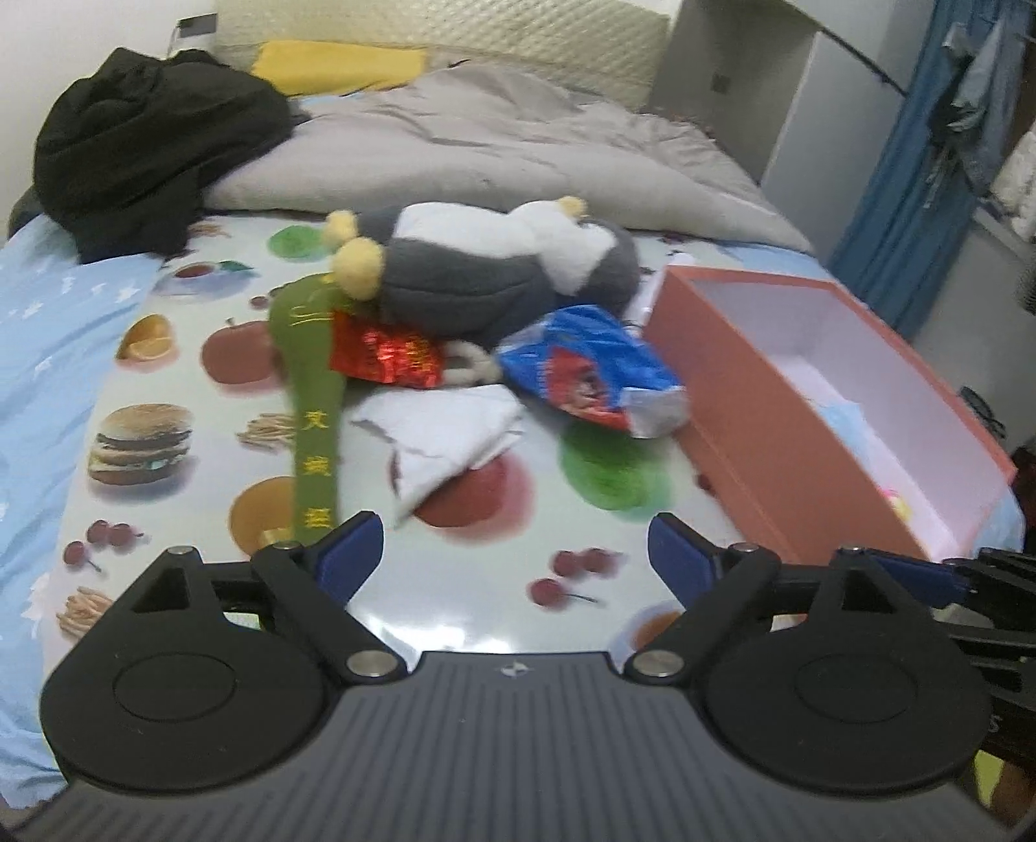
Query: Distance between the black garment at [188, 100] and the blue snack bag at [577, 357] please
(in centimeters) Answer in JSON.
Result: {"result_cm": 64.3}
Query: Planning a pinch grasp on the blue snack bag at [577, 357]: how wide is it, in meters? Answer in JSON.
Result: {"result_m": 0.081}
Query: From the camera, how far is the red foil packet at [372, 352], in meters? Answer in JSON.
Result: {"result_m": 0.373}
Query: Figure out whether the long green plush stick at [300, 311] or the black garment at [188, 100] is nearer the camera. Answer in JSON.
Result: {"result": "long green plush stick"}
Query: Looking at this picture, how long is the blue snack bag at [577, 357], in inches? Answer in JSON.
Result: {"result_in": 6.0}
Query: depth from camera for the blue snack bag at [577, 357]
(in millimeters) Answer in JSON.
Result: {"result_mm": 387}
